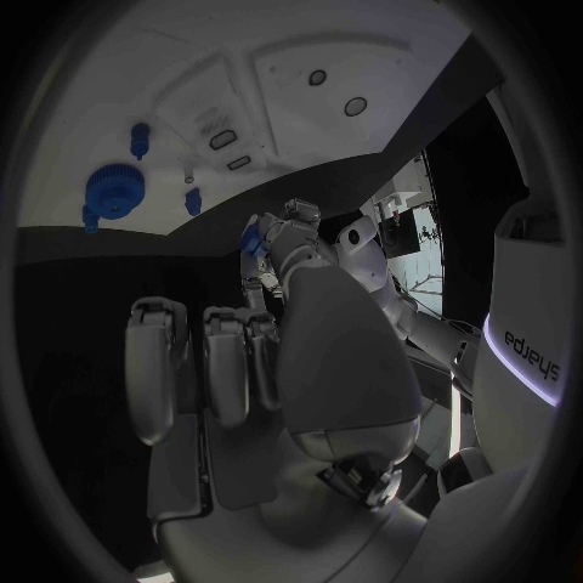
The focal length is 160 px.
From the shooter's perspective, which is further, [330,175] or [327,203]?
[327,203]

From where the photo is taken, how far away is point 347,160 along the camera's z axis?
0.221m

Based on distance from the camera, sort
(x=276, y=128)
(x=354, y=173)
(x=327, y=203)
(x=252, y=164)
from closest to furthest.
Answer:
1. (x=276, y=128)
2. (x=252, y=164)
3. (x=354, y=173)
4. (x=327, y=203)

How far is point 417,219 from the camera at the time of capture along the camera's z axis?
2.232m

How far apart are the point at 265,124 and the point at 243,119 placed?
0.024 metres

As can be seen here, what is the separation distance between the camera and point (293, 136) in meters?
0.138

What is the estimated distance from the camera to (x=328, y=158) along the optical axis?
7.90 inches

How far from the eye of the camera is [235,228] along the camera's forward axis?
0.399 m

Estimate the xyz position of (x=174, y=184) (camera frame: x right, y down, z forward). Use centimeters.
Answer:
(-13.0, -9.8, 14.4)

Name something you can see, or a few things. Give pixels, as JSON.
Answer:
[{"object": "blue gear", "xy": [115, 187]}, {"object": "blue peg", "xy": [140, 135]}]

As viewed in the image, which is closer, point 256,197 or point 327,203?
point 256,197

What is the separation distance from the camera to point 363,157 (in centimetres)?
21.6

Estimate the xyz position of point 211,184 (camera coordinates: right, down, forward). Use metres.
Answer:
(-0.098, -0.110, 0.179)

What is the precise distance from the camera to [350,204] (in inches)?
19.22

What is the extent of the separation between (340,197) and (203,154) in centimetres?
36.9

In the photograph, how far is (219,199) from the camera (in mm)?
226

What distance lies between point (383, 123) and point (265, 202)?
0.234 meters

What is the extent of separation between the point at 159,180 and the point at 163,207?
5.8cm
